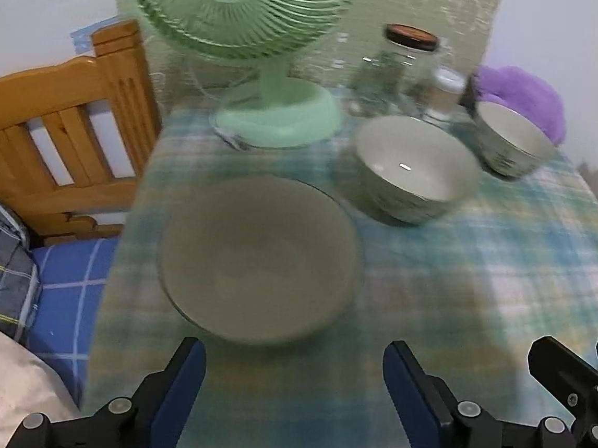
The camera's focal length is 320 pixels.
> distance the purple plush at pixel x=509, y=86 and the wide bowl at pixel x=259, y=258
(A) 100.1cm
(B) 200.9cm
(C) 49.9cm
C
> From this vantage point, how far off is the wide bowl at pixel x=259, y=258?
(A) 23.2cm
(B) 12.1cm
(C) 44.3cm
A
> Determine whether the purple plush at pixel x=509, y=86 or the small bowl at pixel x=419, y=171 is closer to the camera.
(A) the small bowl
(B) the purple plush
A
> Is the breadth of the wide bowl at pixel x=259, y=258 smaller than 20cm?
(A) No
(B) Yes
B
